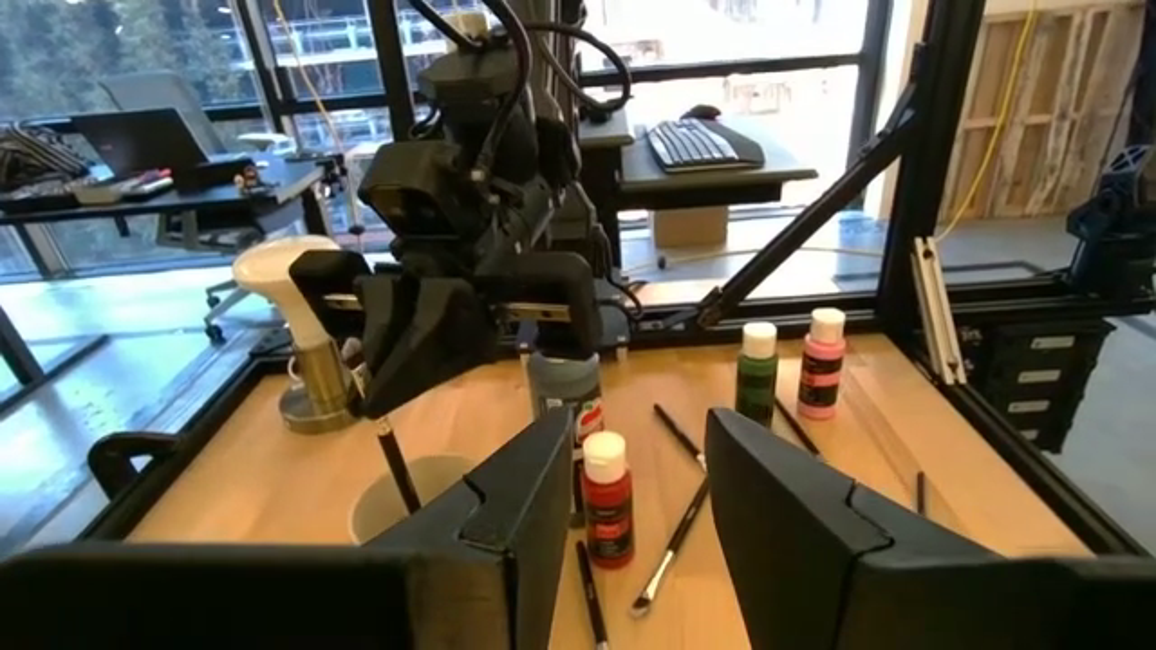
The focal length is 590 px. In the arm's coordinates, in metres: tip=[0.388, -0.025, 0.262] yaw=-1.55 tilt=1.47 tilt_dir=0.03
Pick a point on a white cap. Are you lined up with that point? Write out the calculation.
White cap: pixel (604, 445)
Spot straight below the gripper: below the picture
Gap right in the picture ~ -0.007 m
Gap up in the picture ~ 0.212 m
Picture right, in the arm's axes = (cos(yaw), sin(yaw)) = (cos(-1.55), sin(-1.55)) = (0.021, -1.000)
Picture up, in the arm's axes = (-sin(yaw), cos(yaw)) = (1.000, 0.021)
Move = gap right * picture right + gap up * picture up = -0.007 * (0.021, -1.000) + 0.212 * (1.000, 0.021) = (0.212, 0.011) m
Target = tip + move = (0.388, -0.025) + (0.212, 0.011) = (0.600, -0.014) m
Distance to move = sqrt(0.212**2 + 0.011**2) = 0.212 m
Lined up (within 0.02 m)? 0.212 >= 0.02, so no
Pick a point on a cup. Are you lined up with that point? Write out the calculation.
Cup: pixel (380, 511)
Spot straight below the gripper: below the picture
Gap right in the picture ~ -0.138 m
Gap up in the picture ~ 0.170 m
Picture right, in the arm's axes = (cos(yaw), sin(yaw)) = (cos(-1.55), sin(-1.55)) = (0.021, -1.000)
Picture up, in the arm's axes = (-sin(yaw), cos(yaw)) = (1.000, 0.021)
Move = gap right * picture right + gap up * picture up = -0.138 * (0.021, -1.000) + 0.170 * (1.000, 0.021) = (0.167, 0.142) m
Target = tip + move = (0.388, -0.025) + (0.167, 0.142) = (0.555, 0.117) m
Distance to move = sqrt(0.167**2 + 0.142**2) = 0.219 m
Lined up (within 0.02 m)? 0.219 >= 0.02, so no
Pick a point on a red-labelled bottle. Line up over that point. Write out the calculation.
Red-labelled bottle: pixel (607, 490)
Spot straight below the gripper: below the picture
Gap right in the picture ~ -0.006 m
Gap up in the picture ~ 0.201 m
Picture right, in the arm's axes = (cos(yaw), sin(yaw)) = (cos(-1.55), sin(-1.55)) = (0.021, -1.000)
Picture up, in the arm's axes = (-sin(yaw), cos(yaw)) = (1.000, 0.021)
Move = gap right * picture right + gap up * picture up = -0.006 * (0.021, -1.000) + 0.201 * (1.000, 0.021) = (0.201, 0.010) m
Target = tip + move = (0.388, -0.025) + (0.201, 0.010) = (0.589, -0.015) m
Distance to move = sqrt(0.201**2 + 0.010**2) = 0.201 m
Lined up before the move (within 0.02 m)? 0.201 >= 0.02, so no
